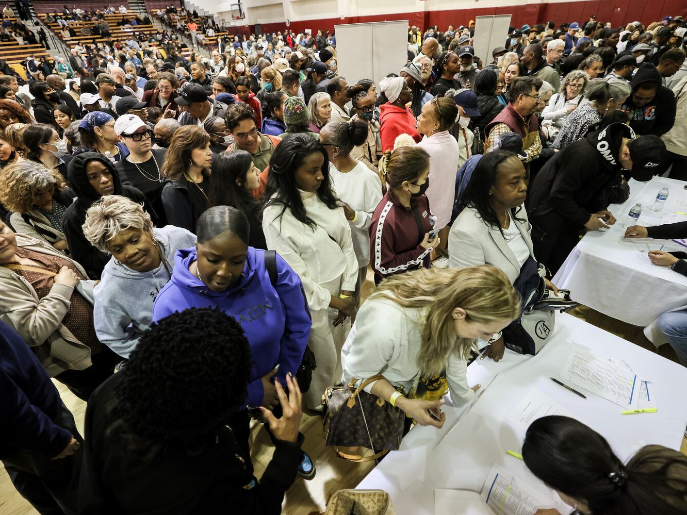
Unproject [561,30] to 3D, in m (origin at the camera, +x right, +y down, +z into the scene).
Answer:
(6.35, -6.62, 10.19)

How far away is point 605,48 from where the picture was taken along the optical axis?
530 cm

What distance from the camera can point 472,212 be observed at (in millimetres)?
2036

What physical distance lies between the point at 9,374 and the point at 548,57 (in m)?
8.37

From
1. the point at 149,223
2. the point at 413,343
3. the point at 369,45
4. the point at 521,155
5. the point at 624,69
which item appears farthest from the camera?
the point at 369,45

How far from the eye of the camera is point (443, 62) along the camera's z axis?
5.13 metres

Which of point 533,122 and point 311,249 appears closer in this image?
point 311,249

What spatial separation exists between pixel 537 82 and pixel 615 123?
1.08 m

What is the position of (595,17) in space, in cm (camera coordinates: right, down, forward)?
(838, -798, 1160)

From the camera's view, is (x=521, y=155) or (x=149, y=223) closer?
(x=149, y=223)

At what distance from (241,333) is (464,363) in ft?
3.35

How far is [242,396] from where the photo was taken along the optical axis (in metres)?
0.97

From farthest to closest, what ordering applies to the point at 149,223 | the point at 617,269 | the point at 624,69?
1. the point at 624,69
2. the point at 617,269
3. the point at 149,223

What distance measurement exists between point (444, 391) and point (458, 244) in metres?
0.82

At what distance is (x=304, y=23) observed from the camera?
2139 centimetres

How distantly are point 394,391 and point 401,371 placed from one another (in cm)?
8

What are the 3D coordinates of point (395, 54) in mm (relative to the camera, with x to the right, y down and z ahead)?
(964, -3767, 6511)

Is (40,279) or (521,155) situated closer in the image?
(40,279)

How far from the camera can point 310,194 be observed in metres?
2.10

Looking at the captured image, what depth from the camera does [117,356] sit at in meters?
2.10

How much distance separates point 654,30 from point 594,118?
8523 millimetres

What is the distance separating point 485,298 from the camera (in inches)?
52.0

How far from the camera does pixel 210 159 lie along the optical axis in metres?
2.52
